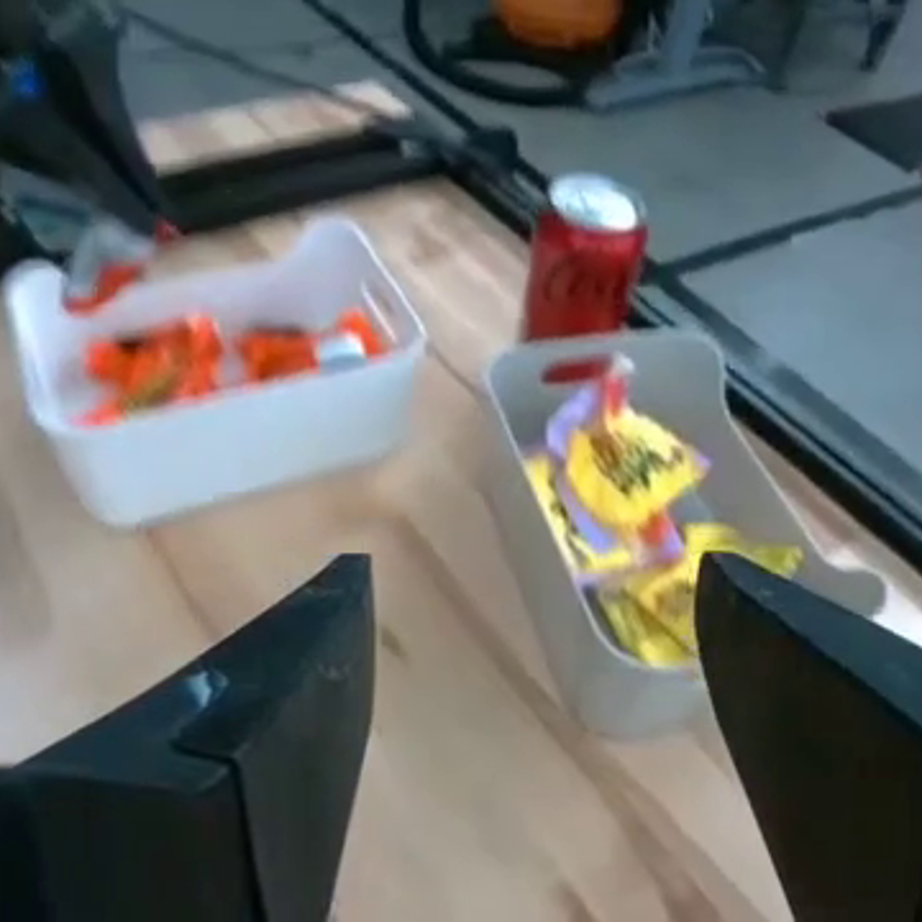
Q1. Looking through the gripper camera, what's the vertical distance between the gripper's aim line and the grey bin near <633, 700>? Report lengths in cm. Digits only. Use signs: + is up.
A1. -15.8

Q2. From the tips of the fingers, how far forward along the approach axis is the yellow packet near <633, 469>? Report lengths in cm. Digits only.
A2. 29.1

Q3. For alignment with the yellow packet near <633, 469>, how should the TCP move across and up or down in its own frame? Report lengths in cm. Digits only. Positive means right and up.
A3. +6.6, -9.6

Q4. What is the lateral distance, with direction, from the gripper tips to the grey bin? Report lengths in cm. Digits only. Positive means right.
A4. +5.3

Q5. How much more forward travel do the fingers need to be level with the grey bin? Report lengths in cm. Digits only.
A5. 19.1

